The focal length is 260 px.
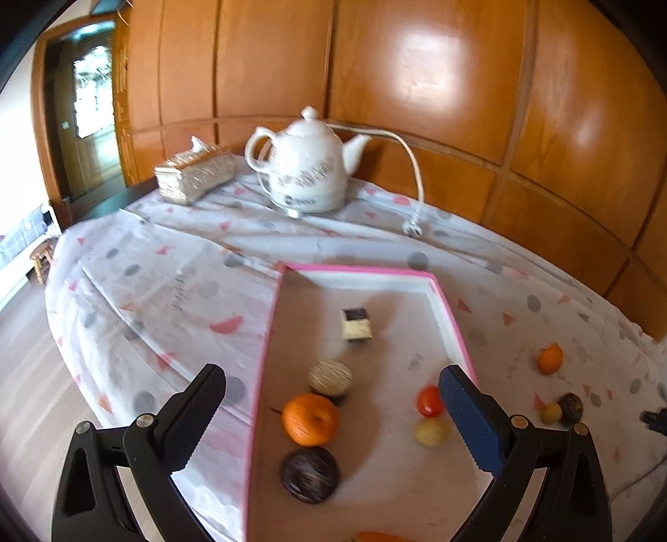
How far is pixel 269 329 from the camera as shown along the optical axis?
22.4cm

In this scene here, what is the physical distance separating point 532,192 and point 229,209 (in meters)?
0.58

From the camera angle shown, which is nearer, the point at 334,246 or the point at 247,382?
the point at 247,382

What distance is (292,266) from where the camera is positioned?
29.3cm

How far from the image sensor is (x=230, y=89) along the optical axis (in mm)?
494

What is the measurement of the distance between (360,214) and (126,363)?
1.435 ft

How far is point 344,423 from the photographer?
7.53 inches

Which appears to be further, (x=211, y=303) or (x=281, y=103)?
(x=281, y=103)

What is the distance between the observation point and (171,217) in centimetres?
43.2

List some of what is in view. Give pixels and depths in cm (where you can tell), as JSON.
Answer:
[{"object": "small cube", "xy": [355, 324], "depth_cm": 24.5}, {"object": "tissue box", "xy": [194, 175], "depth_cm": 45.8}, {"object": "dark round fruit", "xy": [309, 474], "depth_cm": 14.0}, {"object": "pink-rimmed tray", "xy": [452, 325], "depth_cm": 24.5}, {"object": "red tomato", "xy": [428, 401], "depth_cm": 18.7}, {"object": "small yellow fruit", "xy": [551, 413]}]

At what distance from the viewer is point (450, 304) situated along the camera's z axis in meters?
0.31

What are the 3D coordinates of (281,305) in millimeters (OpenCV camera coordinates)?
(-55, 16, 274)

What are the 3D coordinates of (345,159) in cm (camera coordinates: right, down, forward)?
(2.5, -23.0, 40.8)

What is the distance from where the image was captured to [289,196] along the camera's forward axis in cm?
42.3

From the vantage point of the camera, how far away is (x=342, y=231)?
1.294 ft

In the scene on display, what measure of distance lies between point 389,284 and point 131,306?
1.112ft

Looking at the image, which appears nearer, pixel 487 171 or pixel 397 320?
pixel 397 320

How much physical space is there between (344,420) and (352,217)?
1.171ft
